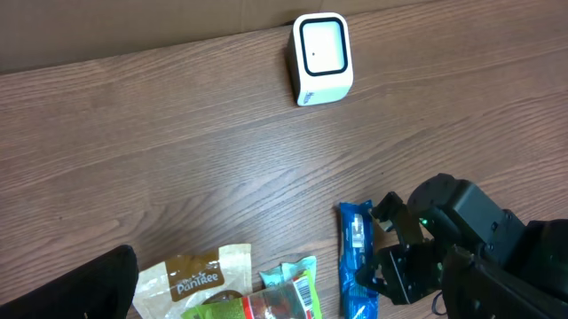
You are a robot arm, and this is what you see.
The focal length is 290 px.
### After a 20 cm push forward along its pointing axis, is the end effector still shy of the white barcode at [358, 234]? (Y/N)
Y

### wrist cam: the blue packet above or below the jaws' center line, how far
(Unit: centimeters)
30.2 down

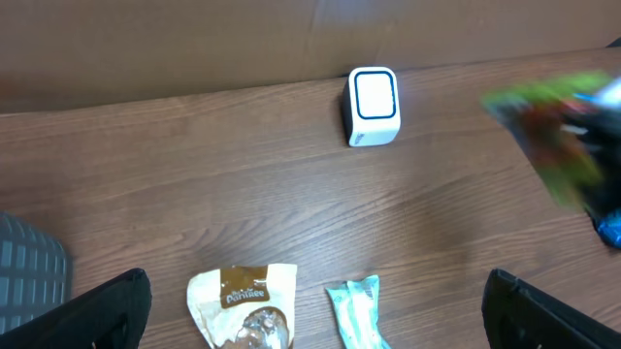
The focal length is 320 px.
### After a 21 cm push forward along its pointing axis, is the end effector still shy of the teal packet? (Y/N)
Y

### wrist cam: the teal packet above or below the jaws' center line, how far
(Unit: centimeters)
31.1 down

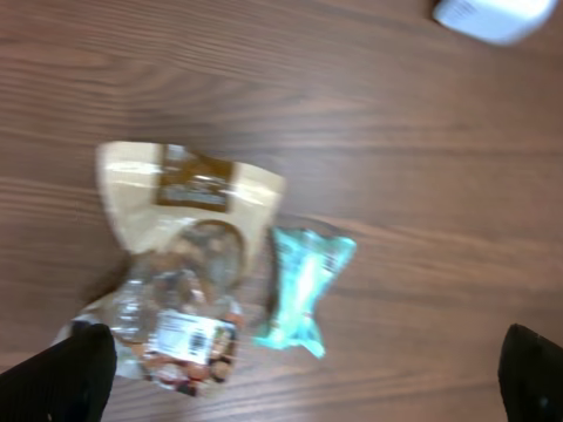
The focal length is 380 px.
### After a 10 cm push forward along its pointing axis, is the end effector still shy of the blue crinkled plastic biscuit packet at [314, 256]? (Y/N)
Y

